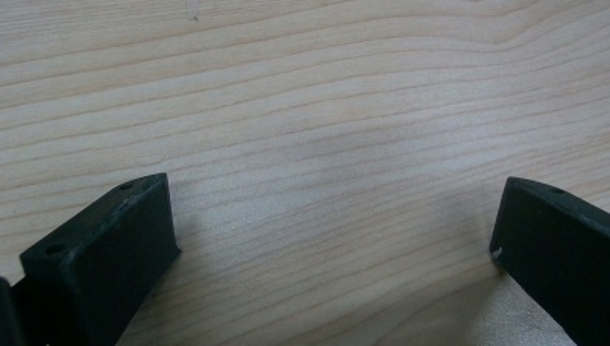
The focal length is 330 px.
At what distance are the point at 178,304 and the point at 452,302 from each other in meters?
0.07

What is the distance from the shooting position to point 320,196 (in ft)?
0.34

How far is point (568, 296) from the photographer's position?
0.218ft

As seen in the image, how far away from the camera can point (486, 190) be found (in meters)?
0.10

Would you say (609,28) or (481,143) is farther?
(609,28)

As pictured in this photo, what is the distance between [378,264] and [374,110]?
0.177 ft

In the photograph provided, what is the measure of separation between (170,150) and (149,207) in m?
0.04

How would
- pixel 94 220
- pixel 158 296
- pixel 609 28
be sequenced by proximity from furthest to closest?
1. pixel 609 28
2. pixel 158 296
3. pixel 94 220

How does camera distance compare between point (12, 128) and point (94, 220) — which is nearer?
point (94, 220)

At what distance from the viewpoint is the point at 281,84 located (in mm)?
121

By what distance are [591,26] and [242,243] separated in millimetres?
163

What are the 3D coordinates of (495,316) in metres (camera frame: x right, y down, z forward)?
(0.052, 0.039, 0.089)

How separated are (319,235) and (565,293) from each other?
0.191 ft

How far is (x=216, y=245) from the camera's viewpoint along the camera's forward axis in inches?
3.78

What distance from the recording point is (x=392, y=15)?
0.451 ft

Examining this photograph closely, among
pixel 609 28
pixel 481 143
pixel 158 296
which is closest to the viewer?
pixel 158 296

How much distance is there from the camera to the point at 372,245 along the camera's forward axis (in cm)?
9.7

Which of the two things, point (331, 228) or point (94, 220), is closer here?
point (94, 220)

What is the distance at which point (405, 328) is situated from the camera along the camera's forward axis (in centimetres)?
8.7

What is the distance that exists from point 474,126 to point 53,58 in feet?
0.52

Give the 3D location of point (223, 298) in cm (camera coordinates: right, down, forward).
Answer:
(-2.2, 3.4, 9.0)

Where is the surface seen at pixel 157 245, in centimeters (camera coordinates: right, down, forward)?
(-3.4, 1.7, 7.6)

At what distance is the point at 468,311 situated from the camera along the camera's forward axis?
0.292ft
